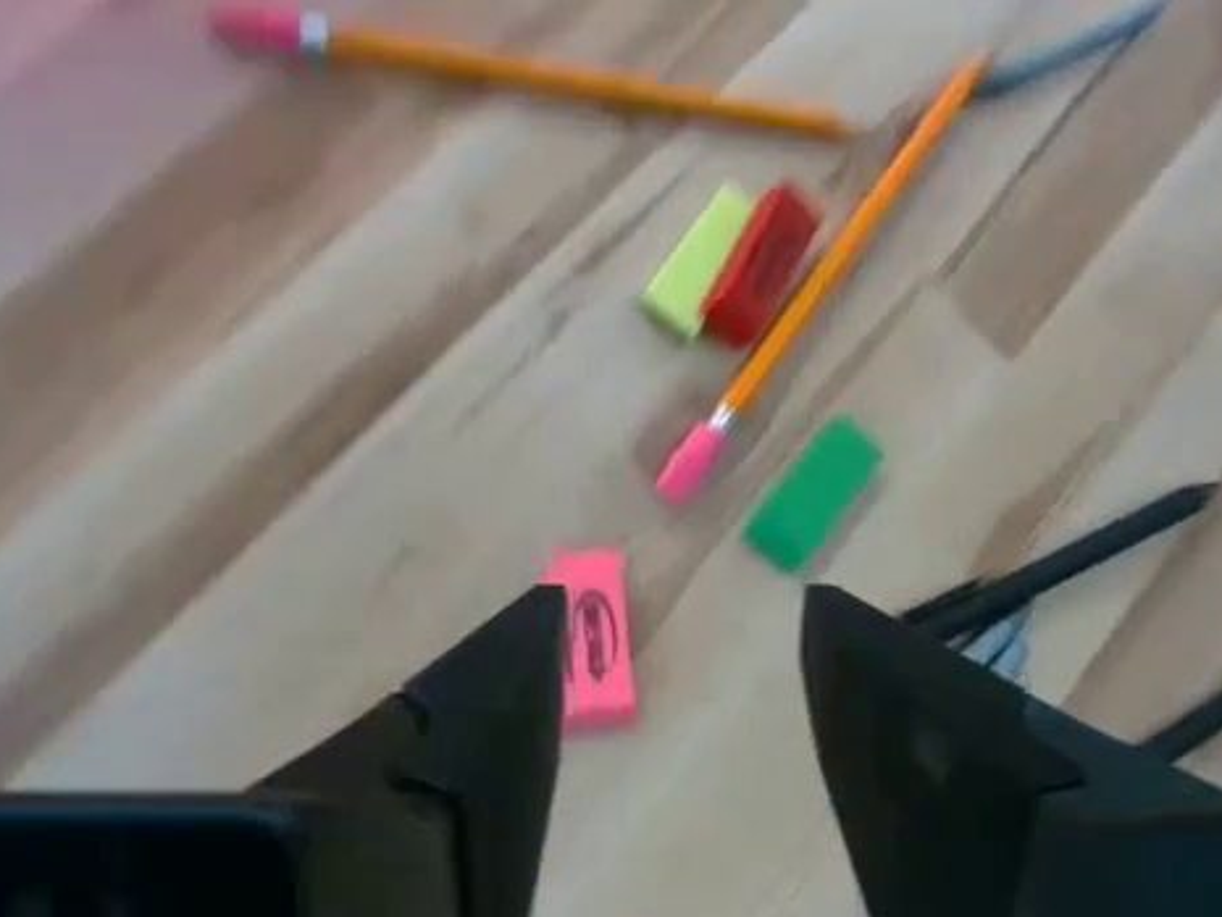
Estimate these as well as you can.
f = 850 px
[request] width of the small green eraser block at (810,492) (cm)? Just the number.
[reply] 2.2
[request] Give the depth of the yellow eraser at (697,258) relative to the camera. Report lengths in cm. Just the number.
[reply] 26.0
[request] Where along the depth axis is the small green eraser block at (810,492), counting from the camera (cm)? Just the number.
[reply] 26.1
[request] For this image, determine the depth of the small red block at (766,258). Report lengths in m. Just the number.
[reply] 0.256
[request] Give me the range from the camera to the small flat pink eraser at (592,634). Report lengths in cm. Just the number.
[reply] 24.1
